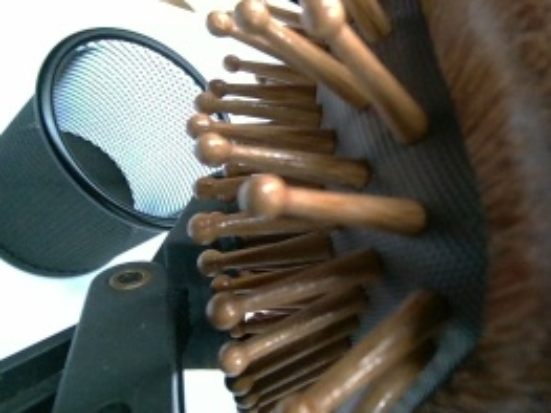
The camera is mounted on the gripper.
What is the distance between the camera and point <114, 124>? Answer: 25.6 cm
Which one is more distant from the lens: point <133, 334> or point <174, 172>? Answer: Point <174, 172>
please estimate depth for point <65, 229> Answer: 20.0 cm
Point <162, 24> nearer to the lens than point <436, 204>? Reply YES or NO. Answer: NO
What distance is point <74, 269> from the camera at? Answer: 24.4 cm
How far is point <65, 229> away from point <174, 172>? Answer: 6.9 cm
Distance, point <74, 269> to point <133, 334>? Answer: 19.1 cm
